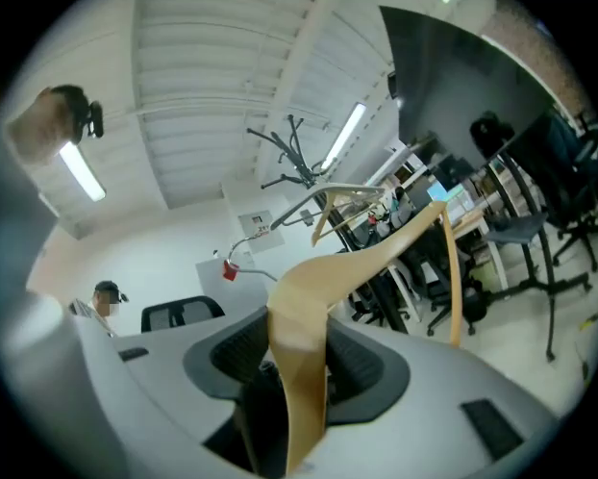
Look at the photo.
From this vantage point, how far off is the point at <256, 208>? 207.5cm
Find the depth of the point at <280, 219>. 39.0cm
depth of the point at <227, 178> 212.8cm
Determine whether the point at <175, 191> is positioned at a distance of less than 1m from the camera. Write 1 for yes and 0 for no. 0
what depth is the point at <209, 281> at 104.5cm
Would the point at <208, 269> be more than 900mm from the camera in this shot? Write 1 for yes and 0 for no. 1
